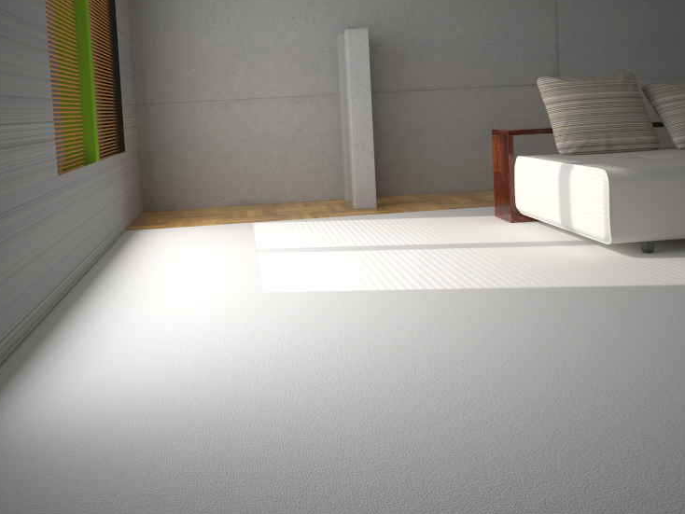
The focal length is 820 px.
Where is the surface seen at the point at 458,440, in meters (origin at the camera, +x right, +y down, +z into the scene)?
(0.33, 0.52, 2.43)

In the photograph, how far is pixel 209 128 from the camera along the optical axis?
8327mm

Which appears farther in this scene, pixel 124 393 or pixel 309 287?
pixel 309 287

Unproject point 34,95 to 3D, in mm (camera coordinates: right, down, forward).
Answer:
(-1530, -797, 4003)

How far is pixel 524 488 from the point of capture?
2133 millimetres

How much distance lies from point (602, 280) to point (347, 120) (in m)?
4.28

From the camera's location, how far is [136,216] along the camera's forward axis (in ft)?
25.6

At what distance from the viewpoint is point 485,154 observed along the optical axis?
28.7 feet

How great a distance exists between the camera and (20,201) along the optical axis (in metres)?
3.71

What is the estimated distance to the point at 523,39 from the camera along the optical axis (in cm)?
859

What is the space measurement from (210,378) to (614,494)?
1.52 metres

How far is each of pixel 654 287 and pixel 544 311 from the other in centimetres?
71

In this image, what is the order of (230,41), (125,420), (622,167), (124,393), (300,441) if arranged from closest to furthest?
(300,441) → (125,420) → (124,393) → (622,167) → (230,41)

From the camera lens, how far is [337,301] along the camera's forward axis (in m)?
4.15

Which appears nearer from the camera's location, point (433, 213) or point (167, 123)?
point (433, 213)

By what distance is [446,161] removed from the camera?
8.71 m

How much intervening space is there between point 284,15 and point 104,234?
344 cm

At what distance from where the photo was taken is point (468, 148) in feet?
28.6

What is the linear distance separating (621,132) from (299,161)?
3.50 meters

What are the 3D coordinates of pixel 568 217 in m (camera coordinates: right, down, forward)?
(1.46, -0.26, 5.35)

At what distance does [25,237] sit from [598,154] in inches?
160

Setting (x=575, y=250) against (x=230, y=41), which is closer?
(x=575, y=250)

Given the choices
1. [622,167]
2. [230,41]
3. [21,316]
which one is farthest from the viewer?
[230,41]
